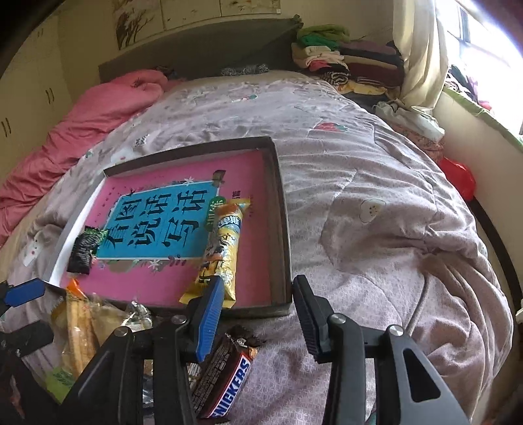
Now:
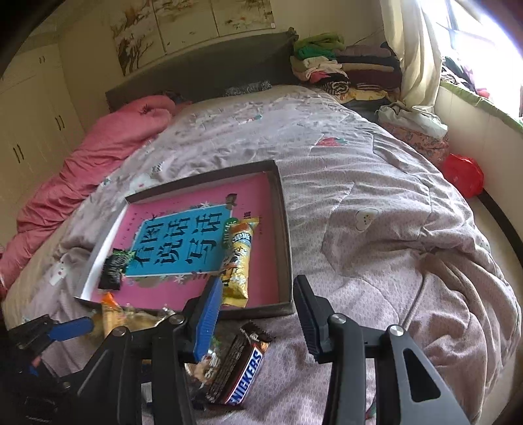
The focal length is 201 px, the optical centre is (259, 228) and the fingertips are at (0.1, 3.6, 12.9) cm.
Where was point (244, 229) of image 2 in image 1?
[233, 211]
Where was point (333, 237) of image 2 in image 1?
[335, 226]
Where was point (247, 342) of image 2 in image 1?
[234, 348]
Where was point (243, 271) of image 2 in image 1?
[230, 264]
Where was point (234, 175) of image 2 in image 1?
[224, 150]
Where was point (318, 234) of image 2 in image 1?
[318, 222]
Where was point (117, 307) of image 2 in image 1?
[83, 296]
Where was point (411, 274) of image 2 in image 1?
[413, 275]
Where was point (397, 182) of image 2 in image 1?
[402, 175]
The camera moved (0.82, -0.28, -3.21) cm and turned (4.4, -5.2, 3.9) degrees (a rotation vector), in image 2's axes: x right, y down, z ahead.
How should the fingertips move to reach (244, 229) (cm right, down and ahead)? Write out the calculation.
In image 1: (233, 211)
Lens distortion: small
Corrected for the turn = (233, 211) rotated by (-4.4, 5.2, -3.9) degrees = (251, 228)
Shift in x = 251 − 244 = 7 px, too small to triangulate
Depth by eye ≈ 21.2 cm
Right of the camera = (x − centre x) × depth ÷ focal length = (244 − 259) × 21.2 ÷ 201 = -1.6 cm
Down from the camera = (y − centre y) × depth ÷ focal length = (229 − 228) × 21.2 ÷ 201 = 0.1 cm
Offset = (right, down, depth) − fingertips = (-1.6, 0.1, 21.2) − (0.1, 3.6, 12.9) = (-1.7, -3.5, 8.3) cm
If I closed now, would that point be between the fingertips? no
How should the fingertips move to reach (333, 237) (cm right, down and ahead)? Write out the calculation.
In image 1: (335, 226)
Lens distortion: small
Corrected for the turn = (335, 226) rotated by (-4.4, 5.2, -3.9) degrees = (357, 236)
Shift in x = 357 − 333 = 24 px
Pixels from centre = 357 − 259 = 98 px
Depth = (focal length × move right − pixels from centre × move ahead) ÷ shift = (201 × 0.82 − 98 × (-3.21)) ÷ 24 = (164.82 − (-314.58)) ÷ 24 = 479.4 ÷ 24 = 20.0 cm
Right of the camera ≈ 7.8 cm
Down from the camera ≈ 0.9 cm
Offset = (right, down, depth) − fingertips = (7.8, 0.9, 20.0) − (0.1, 3.6, 12.9) = (7.7, -2.7, 7.1) cm
If I closed now, would that point be between the fingertips? no
